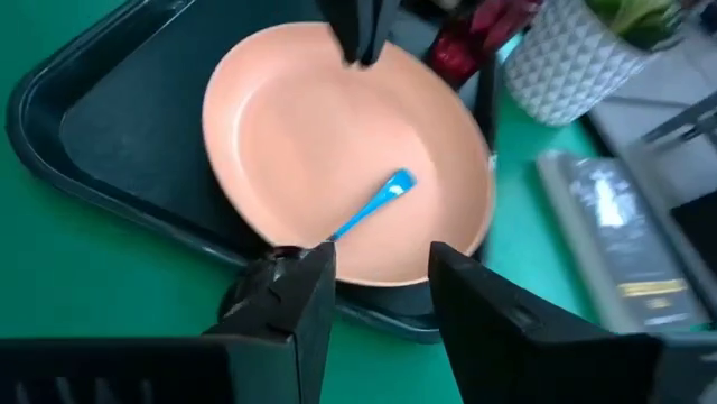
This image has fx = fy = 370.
1. How far are the fingers' ends from the blue-handled spoon? Round it. Say it as you would aloud.
eight inches
